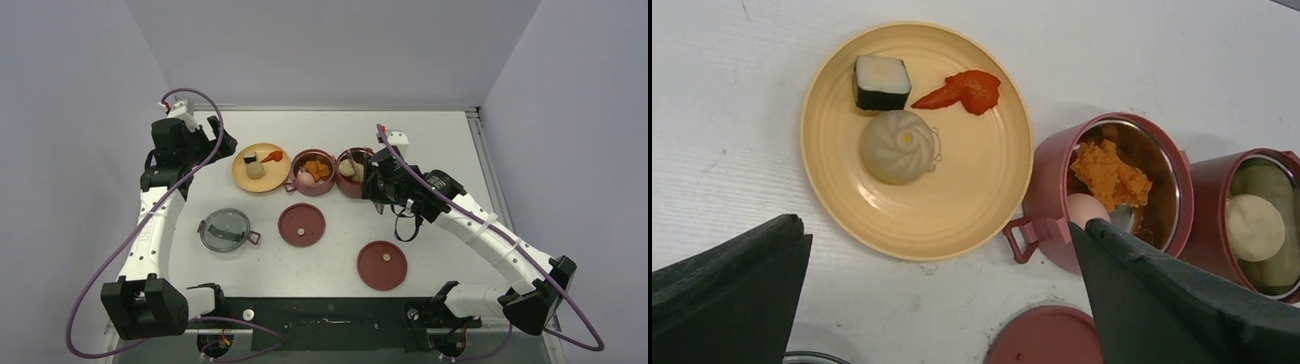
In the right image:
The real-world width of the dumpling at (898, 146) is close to 6.0 centimetres.
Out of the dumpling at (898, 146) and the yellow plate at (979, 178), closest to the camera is the dumpling.
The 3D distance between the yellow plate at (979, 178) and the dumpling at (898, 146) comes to 9.1 centimetres.
